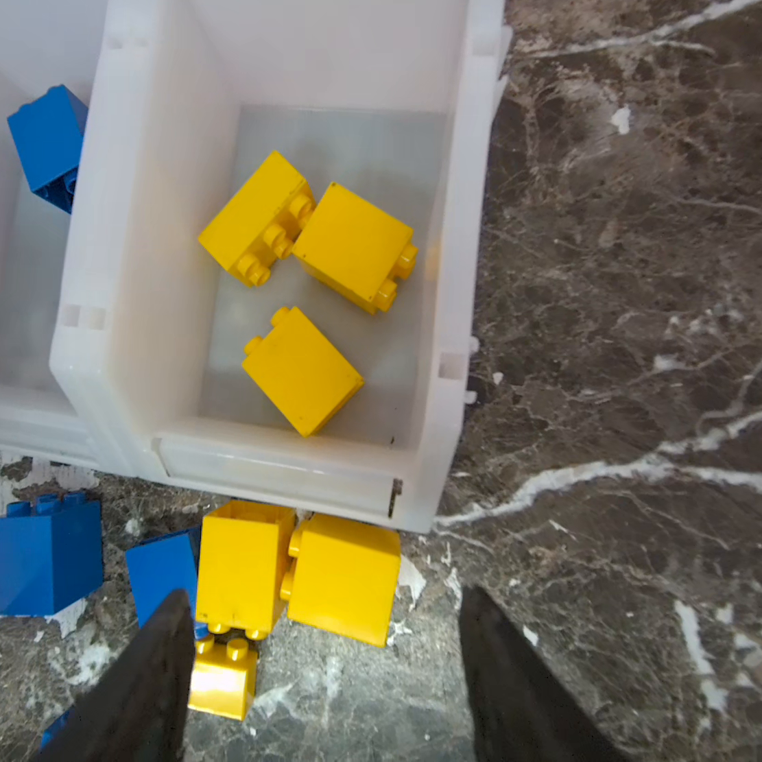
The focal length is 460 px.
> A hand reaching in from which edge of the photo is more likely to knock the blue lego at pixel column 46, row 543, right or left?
left
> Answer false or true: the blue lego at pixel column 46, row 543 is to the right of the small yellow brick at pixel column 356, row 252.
false
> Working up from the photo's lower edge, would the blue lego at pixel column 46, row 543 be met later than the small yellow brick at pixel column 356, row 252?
no
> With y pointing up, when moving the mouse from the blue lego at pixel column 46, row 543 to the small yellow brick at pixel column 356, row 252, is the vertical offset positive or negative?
positive
